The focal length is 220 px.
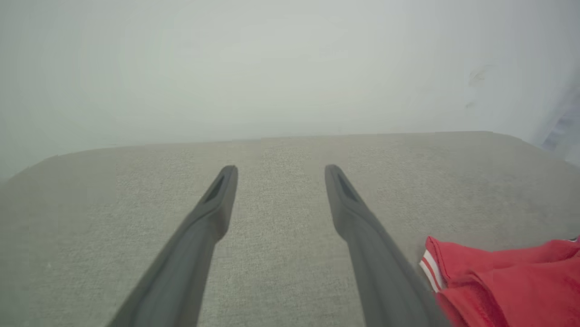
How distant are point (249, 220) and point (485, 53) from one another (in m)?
0.84

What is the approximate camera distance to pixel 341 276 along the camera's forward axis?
209 millimetres

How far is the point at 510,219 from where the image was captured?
27.6 centimetres

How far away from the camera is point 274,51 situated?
0.54 meters

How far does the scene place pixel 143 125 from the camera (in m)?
0.57

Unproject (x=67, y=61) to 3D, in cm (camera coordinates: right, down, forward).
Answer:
(-49.6, -20.6, 47.5)

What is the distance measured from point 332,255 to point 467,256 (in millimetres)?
141

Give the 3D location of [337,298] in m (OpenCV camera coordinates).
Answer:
(0.043, 0.127, 0.193)

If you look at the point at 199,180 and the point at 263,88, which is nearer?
the point at 199,180

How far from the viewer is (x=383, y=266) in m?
0.06

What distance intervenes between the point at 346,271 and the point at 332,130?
505 millimetres

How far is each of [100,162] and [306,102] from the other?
474 millimetres

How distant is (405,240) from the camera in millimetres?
244

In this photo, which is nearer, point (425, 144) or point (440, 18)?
point (425, 144)

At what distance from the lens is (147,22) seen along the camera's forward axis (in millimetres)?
469

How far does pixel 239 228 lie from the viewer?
9.87 inches

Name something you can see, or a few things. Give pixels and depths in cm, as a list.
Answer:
- garment [503, 282]: 19.0 cm

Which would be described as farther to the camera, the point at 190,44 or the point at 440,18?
the point at 440,18
